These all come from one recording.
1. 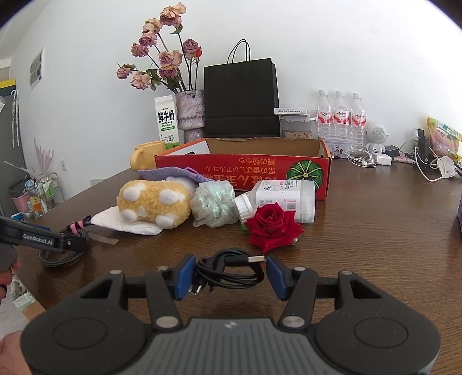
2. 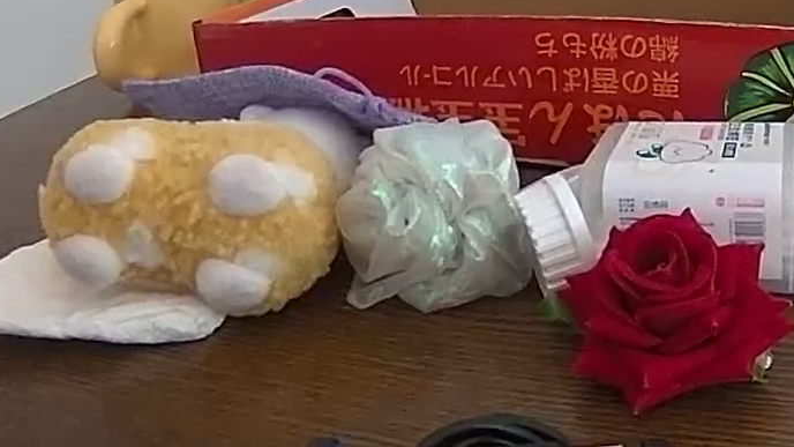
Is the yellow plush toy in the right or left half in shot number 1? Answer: left
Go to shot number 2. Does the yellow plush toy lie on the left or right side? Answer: left
